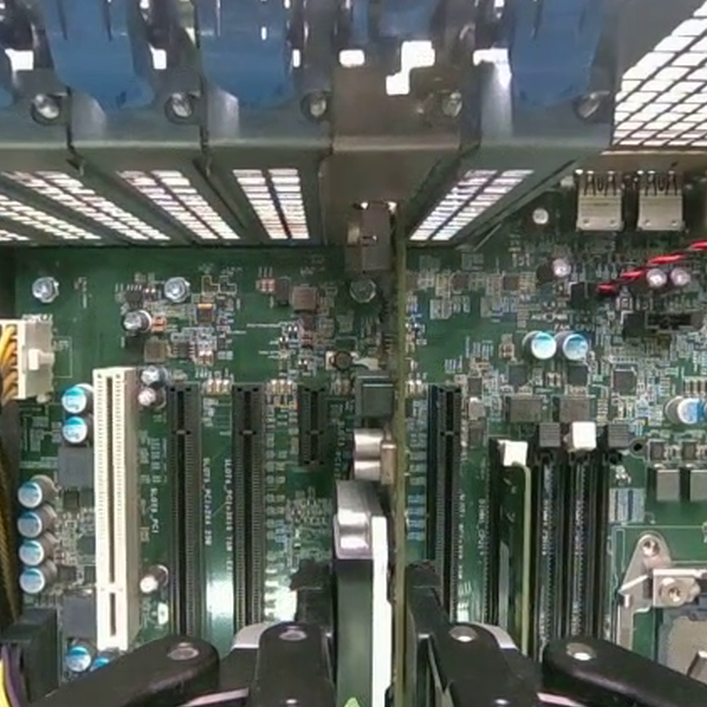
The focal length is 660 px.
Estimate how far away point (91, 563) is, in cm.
21.2
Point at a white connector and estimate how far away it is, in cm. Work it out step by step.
Location: (113, 383)
Opposite edges: (95, 509), (137, 509)
Span in the image = 137 - 95 = 42 px
True span ~ 1.2 cm
Distance from the camera = focal length * true span / span in the image = 660 * 1.2 / 42 = 18.9 cm
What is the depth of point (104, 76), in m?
0.091
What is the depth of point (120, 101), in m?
0.096
